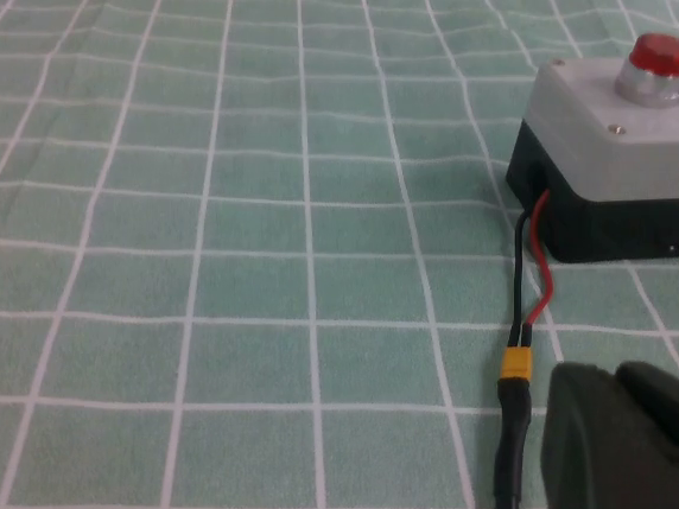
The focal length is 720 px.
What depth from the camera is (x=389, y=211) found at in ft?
1.113

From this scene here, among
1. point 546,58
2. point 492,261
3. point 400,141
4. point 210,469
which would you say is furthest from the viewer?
point 546,58

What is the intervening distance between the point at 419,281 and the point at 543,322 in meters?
0.052

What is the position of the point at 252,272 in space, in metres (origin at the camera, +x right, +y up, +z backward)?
(-0.037, -0.007, -0.301)

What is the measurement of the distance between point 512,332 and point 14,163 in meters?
0.241

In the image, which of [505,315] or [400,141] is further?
[400,141]

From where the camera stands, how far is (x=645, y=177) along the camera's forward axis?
290 mm

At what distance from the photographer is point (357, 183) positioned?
0.354 m

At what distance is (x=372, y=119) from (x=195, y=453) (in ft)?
0.747

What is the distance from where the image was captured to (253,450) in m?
0.236

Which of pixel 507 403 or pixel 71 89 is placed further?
pixel 71 89

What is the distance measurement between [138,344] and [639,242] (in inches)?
8.38

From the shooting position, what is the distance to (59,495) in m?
0.219

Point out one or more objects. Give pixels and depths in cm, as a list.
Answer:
- box (622,150): 28.3 cm

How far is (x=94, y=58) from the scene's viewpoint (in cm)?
42.4

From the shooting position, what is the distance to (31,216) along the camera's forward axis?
31.4cm

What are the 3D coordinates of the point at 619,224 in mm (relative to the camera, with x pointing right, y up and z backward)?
(117, 12, -306)

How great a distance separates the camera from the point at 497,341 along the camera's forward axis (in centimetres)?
28.1
